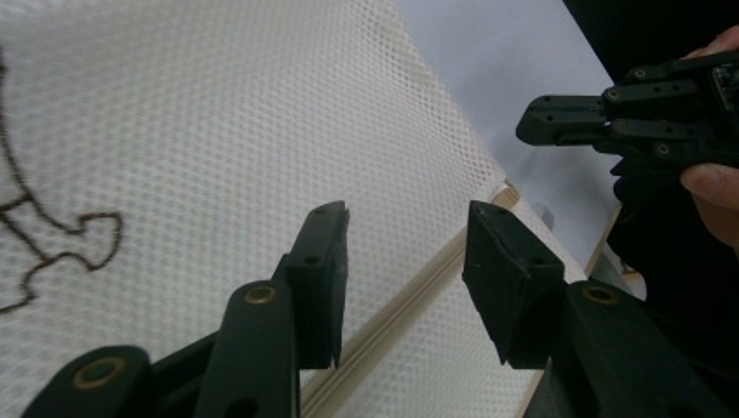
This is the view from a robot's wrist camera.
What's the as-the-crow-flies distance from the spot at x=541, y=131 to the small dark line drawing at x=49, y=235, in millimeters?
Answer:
approx. 220 millimeters
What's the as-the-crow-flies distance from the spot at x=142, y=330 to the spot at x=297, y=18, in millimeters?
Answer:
approx. 154 millimeters
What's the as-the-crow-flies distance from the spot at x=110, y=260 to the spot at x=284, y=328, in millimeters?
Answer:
approx. 96 millimeters
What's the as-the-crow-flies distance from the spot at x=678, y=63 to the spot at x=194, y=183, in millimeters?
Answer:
approx. 266 millimeters
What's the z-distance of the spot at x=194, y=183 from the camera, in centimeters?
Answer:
approx. 14.5 centimeters
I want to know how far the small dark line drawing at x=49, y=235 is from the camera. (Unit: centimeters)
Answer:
approx. 11.8 centimeters
